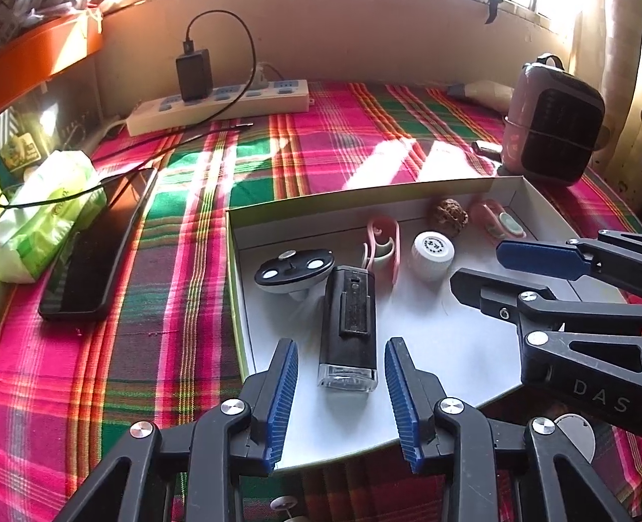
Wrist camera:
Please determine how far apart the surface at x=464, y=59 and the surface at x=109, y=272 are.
As the crow flies, the surface at x=464, y=59 to the surface at x=109, y=272 is 61.4 centimetres.
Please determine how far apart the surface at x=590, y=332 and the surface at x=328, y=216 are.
As the crow flies, the surface at x=590, y=332 to the surface at x=328, y=216 is 16.5 centimetres.
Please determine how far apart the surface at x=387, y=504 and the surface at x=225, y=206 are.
As the crow flies, the surface at x=387, y=504 to the surface at x=225, y=206 is 22.5 centimetres.
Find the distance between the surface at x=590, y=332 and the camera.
The surface at x=590, y=332 sits 7.5 centimetres from the camera.
